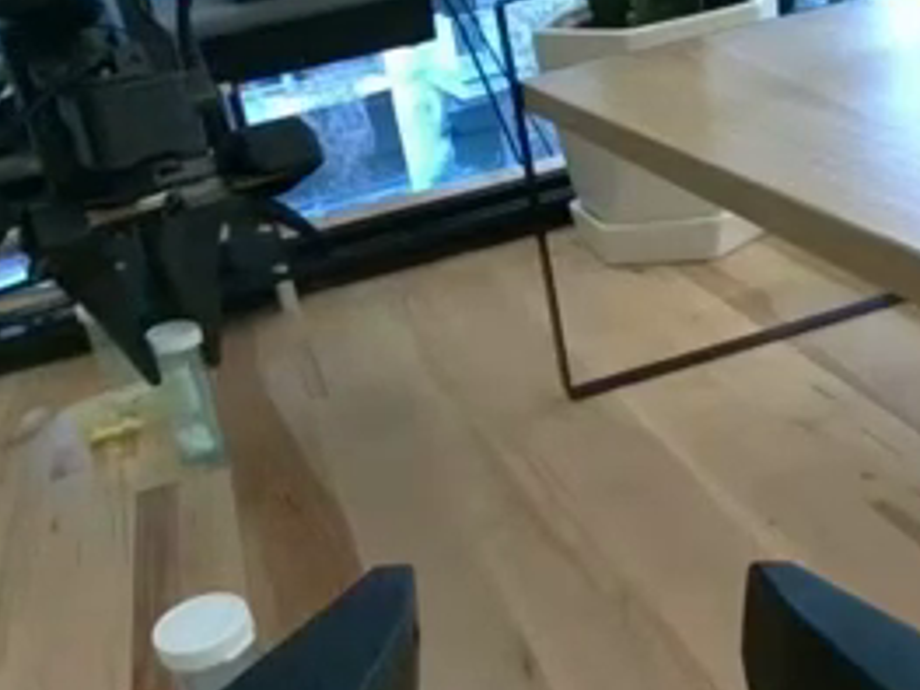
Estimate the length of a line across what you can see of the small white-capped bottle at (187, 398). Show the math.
Actual span ≈ 6.8 cm
Edges: (172, 320), (200, 461)
Apparent span = √((200 − 172)² + (461 − 320)²) = 144 px
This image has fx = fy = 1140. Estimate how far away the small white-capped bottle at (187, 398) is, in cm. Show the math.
Depth = focal length × actual span / apparent span = 1140 × 6.8 / 144 = 53.8 cm
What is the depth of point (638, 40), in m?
0.584
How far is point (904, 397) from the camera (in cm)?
47.3
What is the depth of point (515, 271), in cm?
70.1
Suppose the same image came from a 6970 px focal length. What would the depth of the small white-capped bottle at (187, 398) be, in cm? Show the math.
Depth = focal length × actual span / apparent span = 6970 × 6.8 / 144 = 329.1 cm
